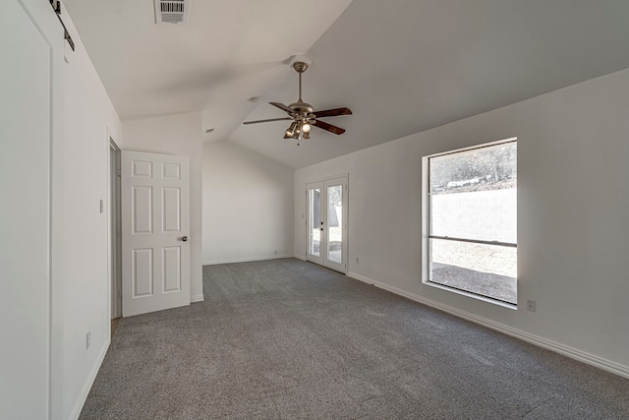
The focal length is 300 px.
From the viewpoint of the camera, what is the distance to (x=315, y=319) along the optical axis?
358 centimetres

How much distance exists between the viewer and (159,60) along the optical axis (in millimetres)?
2424

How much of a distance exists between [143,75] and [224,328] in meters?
2.67

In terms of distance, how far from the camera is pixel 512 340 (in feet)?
9.84

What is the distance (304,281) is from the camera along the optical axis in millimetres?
5332

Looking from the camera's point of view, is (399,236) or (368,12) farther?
(399,236)

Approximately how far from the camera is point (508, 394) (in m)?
2.14

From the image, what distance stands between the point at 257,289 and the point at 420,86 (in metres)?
3.74

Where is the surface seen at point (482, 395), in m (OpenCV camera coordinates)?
(1.21, 1.34, 2.13)

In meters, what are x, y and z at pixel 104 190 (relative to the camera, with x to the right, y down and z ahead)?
(-1.94, -0.18, 2.73)

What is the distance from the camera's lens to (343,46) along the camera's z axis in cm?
299

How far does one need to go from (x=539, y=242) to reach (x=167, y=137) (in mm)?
4524

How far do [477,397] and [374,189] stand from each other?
3446 mm

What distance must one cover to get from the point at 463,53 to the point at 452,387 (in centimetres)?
279

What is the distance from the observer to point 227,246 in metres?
7.08

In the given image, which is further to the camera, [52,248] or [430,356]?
[430,356]

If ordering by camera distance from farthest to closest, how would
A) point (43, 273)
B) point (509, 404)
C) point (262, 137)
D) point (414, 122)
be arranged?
1. point (262, 137)
2. point (414, 122)
3. point (509, 404)
4. point (43, 273)

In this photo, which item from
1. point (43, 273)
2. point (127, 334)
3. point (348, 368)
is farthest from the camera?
point (127, 334)

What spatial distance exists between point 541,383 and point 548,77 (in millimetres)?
2555

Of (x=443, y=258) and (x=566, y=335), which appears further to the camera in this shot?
(x=443, y=258)

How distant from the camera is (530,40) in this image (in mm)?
2338

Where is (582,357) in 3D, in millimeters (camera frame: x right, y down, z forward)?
(2352, 1294, 2594)

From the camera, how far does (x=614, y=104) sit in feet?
7.94
